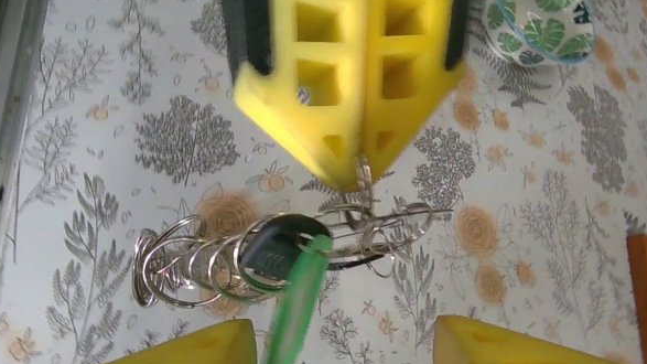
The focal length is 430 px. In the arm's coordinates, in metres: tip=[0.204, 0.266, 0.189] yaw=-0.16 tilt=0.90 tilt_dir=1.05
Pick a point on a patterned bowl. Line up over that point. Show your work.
Patterned bowl: at (537, 14)
Where the gripper would land: (216, 345)
Error right in the picture ≈ 0.289 m
Error up in the picture ≈ 0.314 m
Picture right, in the arm's axes = (cos(yaw), sin(yaw)) = (cos(-0.16), sin(-0.16)) = (0.987, -0.159)
Picture up, in the arm's axes = (-sin(yaw), cos(yaw)) = (0.159, 0.987)
Move = error right × picture right + error up × picture up = 0.289 × (0.987, -0.159) + 0.314 × (0.159, 0.987) = (0.335, 0.264) m
Goal = tip + move = (0.204, 0.266) + (0.335, 0.264) = (0.539, 0.530) m
Distance to move = √(0.335² + 0.264²) = 0.427 m
Lined up to begin with (within 0.02 m)? 0.427 ≥ 0.02, so no
